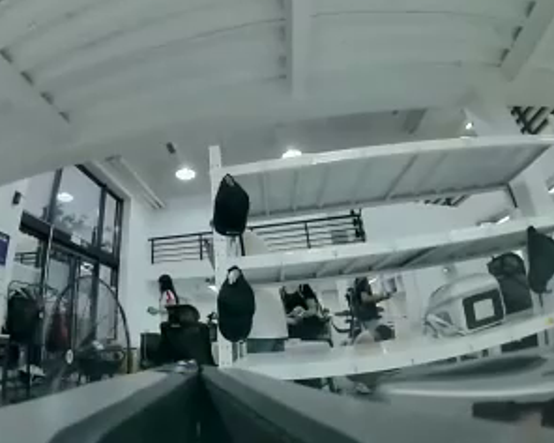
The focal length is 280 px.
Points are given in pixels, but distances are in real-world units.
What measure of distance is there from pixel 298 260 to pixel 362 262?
0.438 meters

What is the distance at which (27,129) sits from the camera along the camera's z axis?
1.779m

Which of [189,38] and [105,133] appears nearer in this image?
[189,38]

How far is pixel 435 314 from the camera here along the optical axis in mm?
1255

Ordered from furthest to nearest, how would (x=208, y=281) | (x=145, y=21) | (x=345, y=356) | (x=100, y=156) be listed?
(x=208, y=281), (x=100, y=156), (x=145, y=21), (x=345, y=356)

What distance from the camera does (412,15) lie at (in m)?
1.677

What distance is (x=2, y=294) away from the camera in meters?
2.443

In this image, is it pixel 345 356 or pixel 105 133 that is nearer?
pixel 345 356

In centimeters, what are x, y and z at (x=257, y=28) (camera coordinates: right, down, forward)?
(-6.6, -122.0, 162.5)

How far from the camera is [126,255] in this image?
6.031 meters

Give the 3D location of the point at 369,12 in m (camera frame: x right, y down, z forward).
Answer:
(0.657, -1.322, 1.633)

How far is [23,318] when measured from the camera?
2.570 meters

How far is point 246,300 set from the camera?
0.960 m

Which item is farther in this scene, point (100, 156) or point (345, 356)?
point (100, 156)

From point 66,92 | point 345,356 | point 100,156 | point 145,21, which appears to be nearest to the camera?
point 345,356

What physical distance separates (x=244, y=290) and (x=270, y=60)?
1648 mm

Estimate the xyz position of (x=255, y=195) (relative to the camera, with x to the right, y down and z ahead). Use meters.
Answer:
(-0.111, -0.140, 1.507)

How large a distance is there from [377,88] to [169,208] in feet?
20.350

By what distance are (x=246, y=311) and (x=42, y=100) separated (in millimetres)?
2152

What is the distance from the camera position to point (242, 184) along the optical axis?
134.5cm

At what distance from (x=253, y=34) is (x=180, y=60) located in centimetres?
51.7

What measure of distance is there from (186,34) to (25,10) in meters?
0.998

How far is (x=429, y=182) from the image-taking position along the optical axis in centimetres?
164.5
